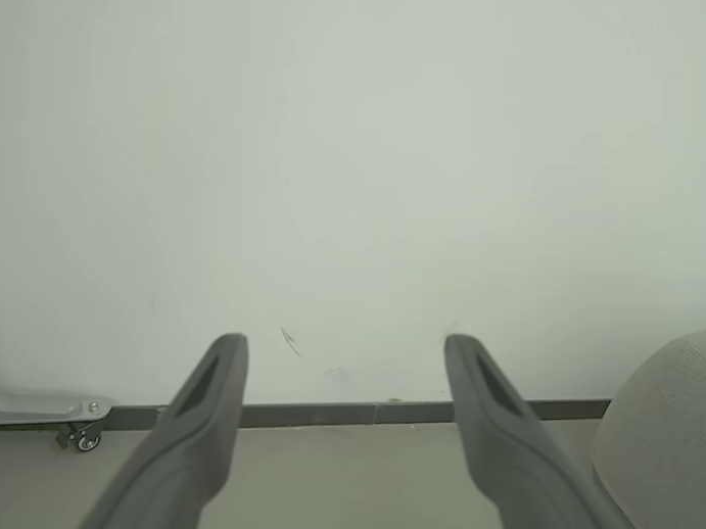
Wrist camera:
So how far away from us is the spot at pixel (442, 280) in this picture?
around 78.7 centimetres
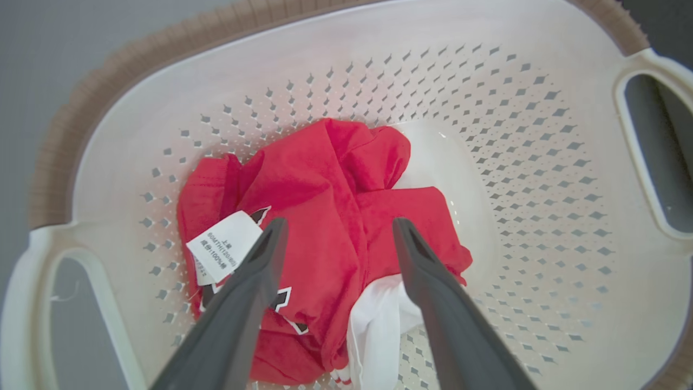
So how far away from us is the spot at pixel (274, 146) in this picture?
around 19.5 centimetres
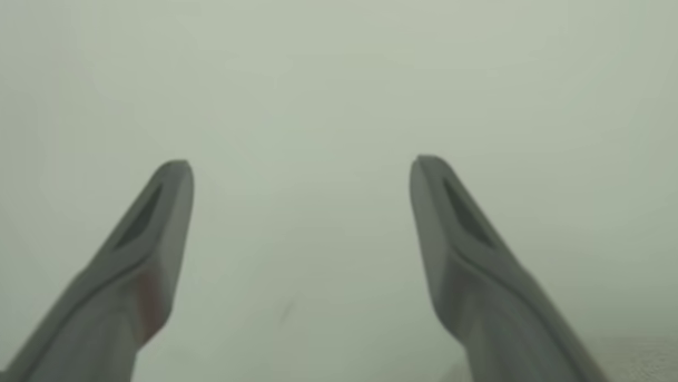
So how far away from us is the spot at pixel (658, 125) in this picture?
around 63.4 centimetres
